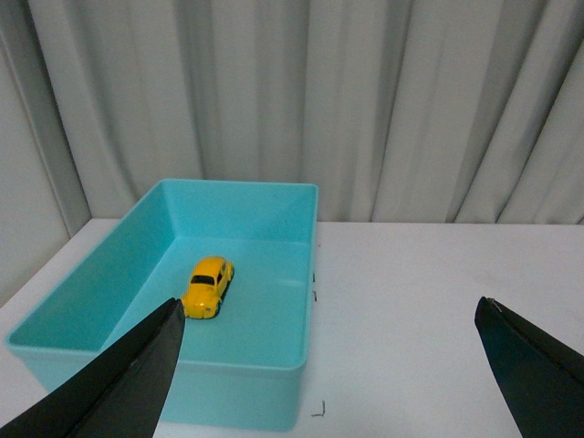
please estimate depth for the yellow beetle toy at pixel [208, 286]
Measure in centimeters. 42.3 cm
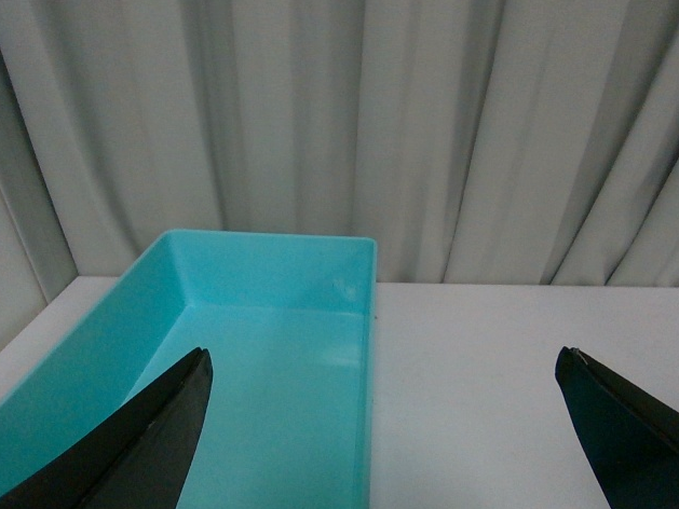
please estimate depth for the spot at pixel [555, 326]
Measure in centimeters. 51.7 cm
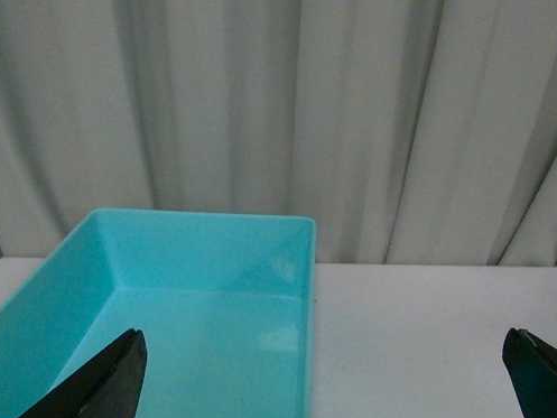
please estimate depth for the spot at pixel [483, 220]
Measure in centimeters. 53.2 cm
